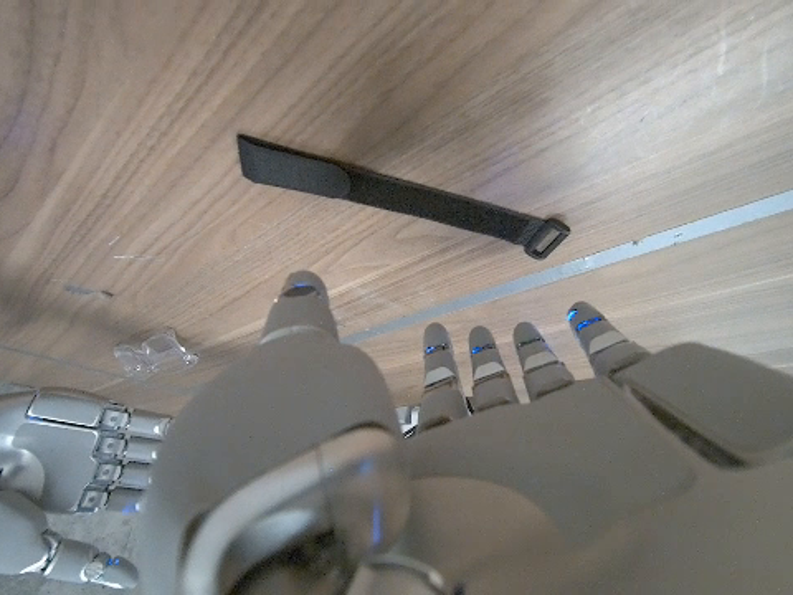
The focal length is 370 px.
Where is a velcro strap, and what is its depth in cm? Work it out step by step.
Pixel: (389, 192)
Edges: (240, 156), (560, 242)
Apparent span = sqrt((560 - 240)^2 + (242 - 156)^2) = 331 px
Actual span: about 19.8 cm
Depth = focal length * actual span / apparent span = 370 * 19.8 / 331 = 22.1 cm
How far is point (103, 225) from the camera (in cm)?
25.5
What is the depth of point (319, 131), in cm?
18.6
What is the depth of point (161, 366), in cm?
46.7
